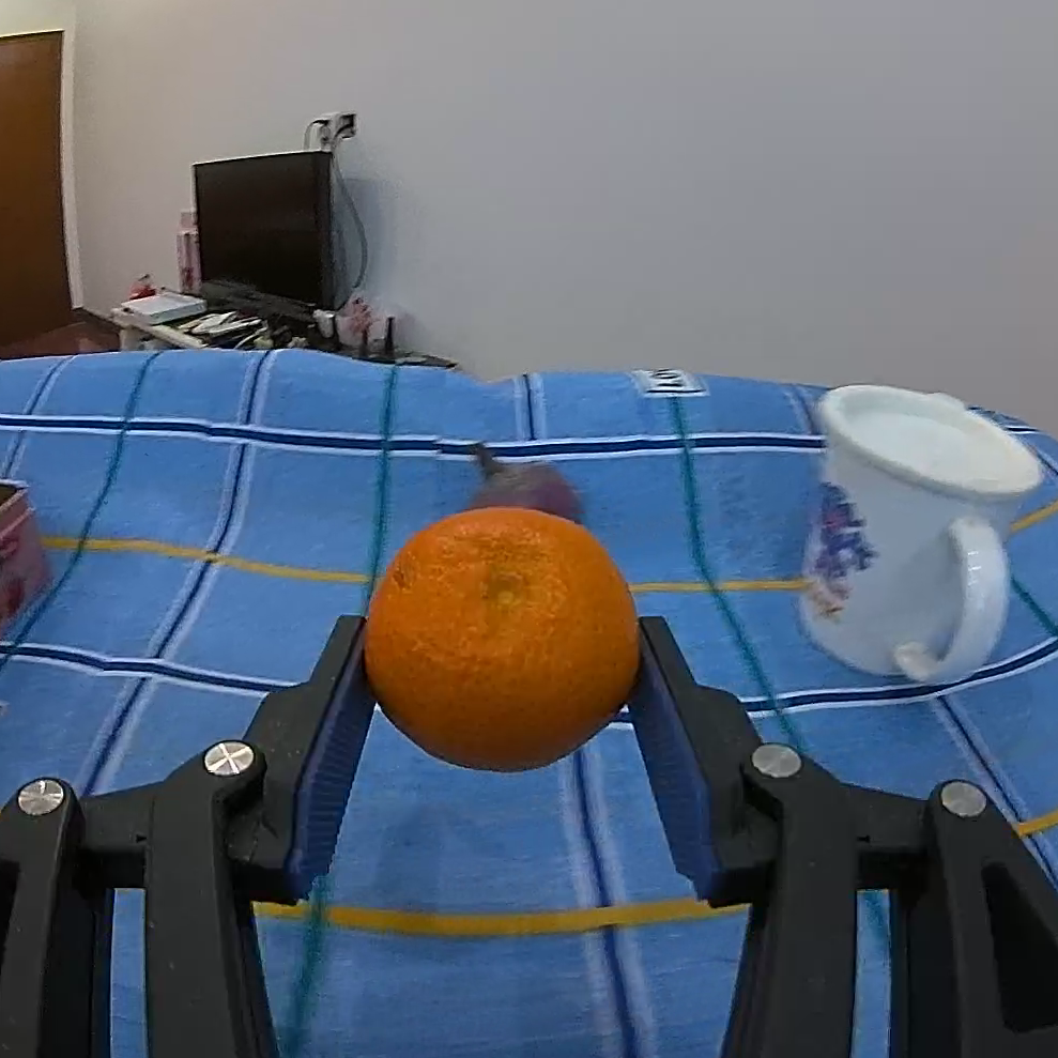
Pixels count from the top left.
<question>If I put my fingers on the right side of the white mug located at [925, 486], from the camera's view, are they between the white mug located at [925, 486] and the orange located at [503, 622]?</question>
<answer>no</answer>
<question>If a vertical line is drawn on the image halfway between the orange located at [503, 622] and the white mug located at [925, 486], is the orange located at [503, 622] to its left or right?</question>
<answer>left</answer>
